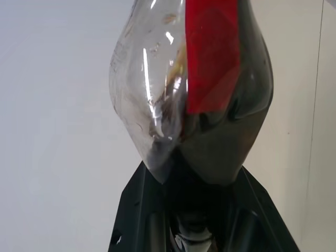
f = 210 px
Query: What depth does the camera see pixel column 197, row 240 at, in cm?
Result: 7.5 centimetres or so.
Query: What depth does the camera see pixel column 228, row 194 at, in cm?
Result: 6.8 centimetres or so.
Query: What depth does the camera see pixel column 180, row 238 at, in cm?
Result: 7.6 centimetres or so.
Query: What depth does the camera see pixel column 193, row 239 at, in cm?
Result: 7.5 centimetres or so.
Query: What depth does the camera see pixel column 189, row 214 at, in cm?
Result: 7.0 centimetres or so.
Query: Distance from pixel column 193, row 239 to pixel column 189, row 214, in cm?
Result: Close to 1.2 centimetres.
